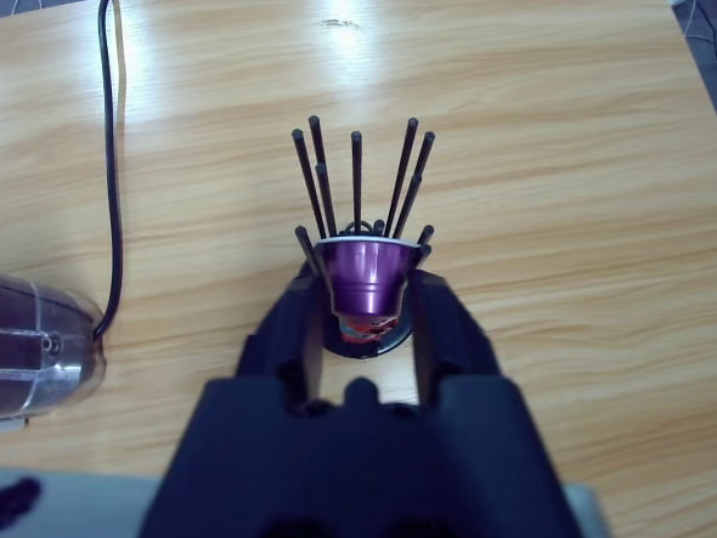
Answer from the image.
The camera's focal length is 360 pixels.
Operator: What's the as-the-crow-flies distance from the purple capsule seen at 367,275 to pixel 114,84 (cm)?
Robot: 39.2 cm
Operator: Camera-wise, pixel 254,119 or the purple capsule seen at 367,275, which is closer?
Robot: The purple capsule seen at 367,275
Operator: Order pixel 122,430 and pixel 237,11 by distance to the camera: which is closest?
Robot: Pixel 122,430
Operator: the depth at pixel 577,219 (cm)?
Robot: 33.8 cm
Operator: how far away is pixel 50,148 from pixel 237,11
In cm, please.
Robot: 22.7 cm
